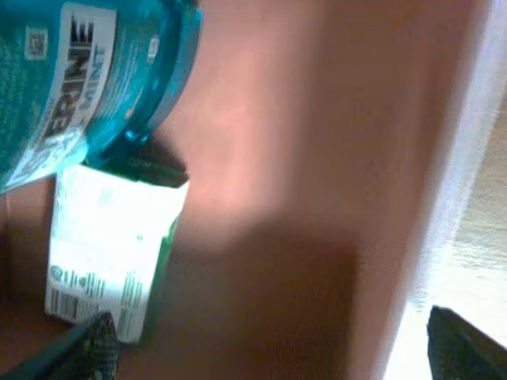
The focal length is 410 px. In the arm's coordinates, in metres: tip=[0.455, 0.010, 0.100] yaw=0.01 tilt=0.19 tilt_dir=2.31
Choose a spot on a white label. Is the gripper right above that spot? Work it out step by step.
White label: at (87, 29)
Going straight down, the gripper lands at: (292, 194)
Gap right in the image ≈ -0.044 m
Gap up in the image ≈ 0.068 m
Image right, in the arm's axes = (cos(yaw), sin(yaw)) = (cos(0.01), sin(0.01)) = (1.000, 0.010)
Image up, in the arm's axes = (-sin(yaw), cos(yaw)) = (-0.010, 1.000)
Move = gap right × image right + gap up × image up = -0.044 × (1.000, 0.010) + 0.068 × (-0.010, 1.000) = (-0.045, 0.068) m
Goal = tip + move = (0.455, 0.010) + (-0.045, 0.068) = (0.410, 0.078) m
Distance to move = √((-0.045)² + 0.068²) = 0.082 m
Lined up (within 0.02 m)? 0.082 ≥ 0.02, so no
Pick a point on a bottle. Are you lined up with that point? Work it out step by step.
Bottle: at (29, 54)
Going straight down, the gripper lands at: (292, 194)
Gap right in the image ≈ -0.045 m
Gap up in the image ≈ 0.062 m
Image right, in the arm's axes = (cos(yaw), sin(yaw)) = (cos(0.01), sin(0.01)) = (1.000, 0.010)
Image up, in the arm's axes = (-sin(yaw), cos(yaw)) = (-0.010, 1.000)
Move = gap right × image right + gap up × image up = -0.045 × (1.000, 0.010) + 0.062 × (-0.010, 1.000) = (-0.046, 0.062) m
Goal = tip + move = (0.455, 0.010) + (-0.046, 0.062) = (0.409, 0.072) m
Distance to move = √((-0.046)² + 0.062²) = 0.077 m
Lined up (within 0.02 m)? 0.077 ≥ 0.02, so no
